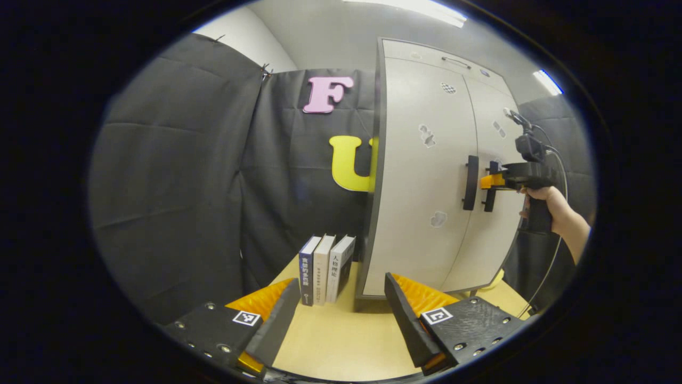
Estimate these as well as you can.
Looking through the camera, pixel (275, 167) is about 34in away.
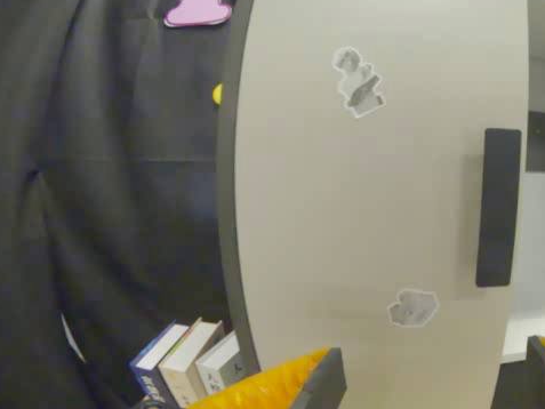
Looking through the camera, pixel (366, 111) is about 11in away.
